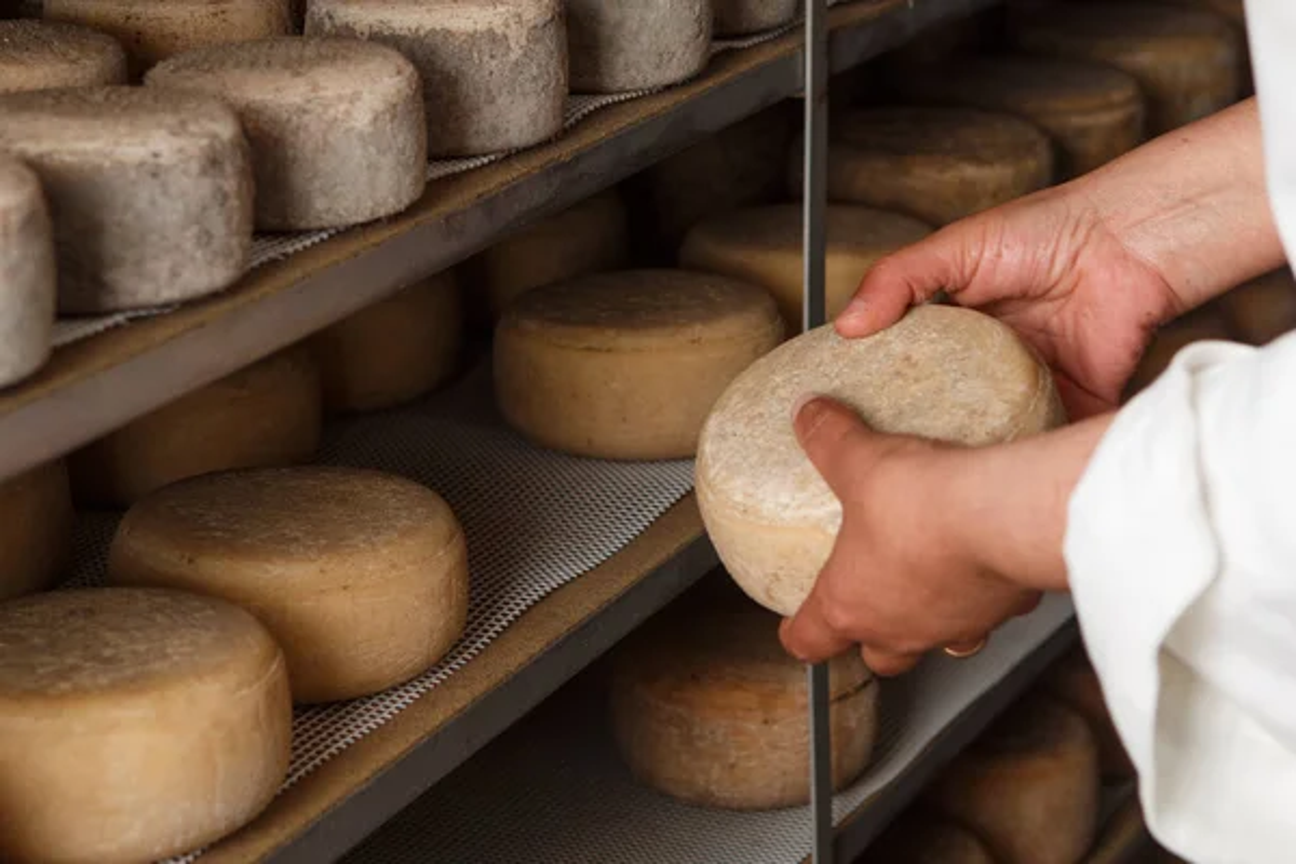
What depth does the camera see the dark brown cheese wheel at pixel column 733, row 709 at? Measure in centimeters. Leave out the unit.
194.8
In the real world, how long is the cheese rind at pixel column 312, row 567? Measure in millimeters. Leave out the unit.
179
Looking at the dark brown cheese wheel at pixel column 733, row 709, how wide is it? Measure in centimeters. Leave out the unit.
16.2
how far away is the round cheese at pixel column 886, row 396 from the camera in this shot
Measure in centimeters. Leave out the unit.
158.5
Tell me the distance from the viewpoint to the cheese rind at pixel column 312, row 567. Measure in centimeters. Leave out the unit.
160.3
